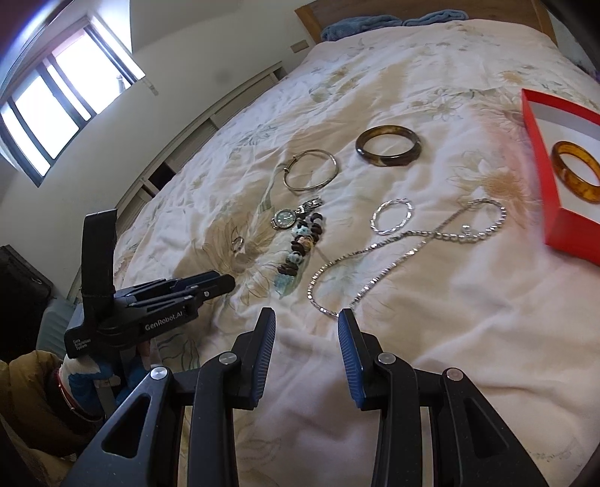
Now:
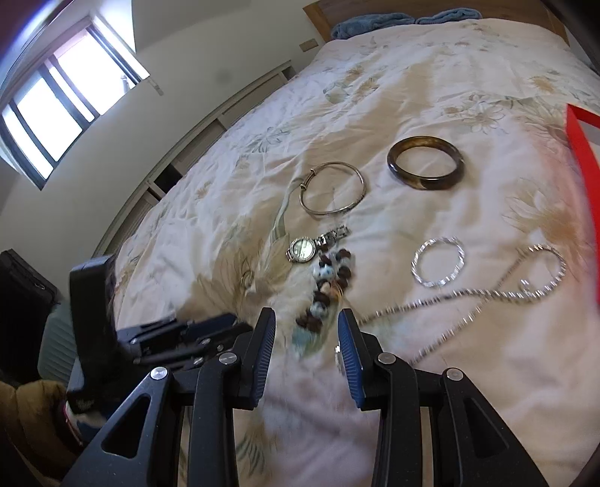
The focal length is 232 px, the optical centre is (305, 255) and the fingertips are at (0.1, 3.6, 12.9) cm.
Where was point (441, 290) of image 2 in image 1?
[392, 235]
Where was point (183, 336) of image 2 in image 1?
[172, 288]
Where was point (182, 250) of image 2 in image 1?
[181, 230]
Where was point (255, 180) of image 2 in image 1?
[246, 168]
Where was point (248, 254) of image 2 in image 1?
[237, 224]
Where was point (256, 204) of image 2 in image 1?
[246, 185]
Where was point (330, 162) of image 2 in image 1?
[310, 150]
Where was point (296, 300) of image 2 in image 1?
[278, 254]
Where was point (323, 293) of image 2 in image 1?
[298, 243]
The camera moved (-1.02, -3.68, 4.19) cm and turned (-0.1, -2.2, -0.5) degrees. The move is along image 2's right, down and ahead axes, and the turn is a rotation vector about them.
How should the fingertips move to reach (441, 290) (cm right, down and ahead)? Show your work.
In image 1: (392, 235)
Lens distortion: too large to triangulate
Depth by eye: about 12.4 cm
Right of the camera: about 8.4 cm
Down from the camera: about 2.1 cm
Offset = (right, down, depth) - fingertips = (8.4, 2.1, 12.4) - (0.1, 3.6, 12.9) = (8.3, -1.5, -0.5) cm
Between the fingers? no
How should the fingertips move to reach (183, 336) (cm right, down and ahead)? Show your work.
In image 1: (172, 288)
Lens distortion: too large to triangulate
Depth by eye: about 18.6 cm
Right of the camera: about -11.4 cm
Down from the camera: about 7.5 cm
Offset = (right, down, depth) - fingertips = (-11.4, 7.5, 18.6) - (0.1, 3.6, 12.9) = (-11.5, 3.9, 5.7) cm
Between the fingers? no
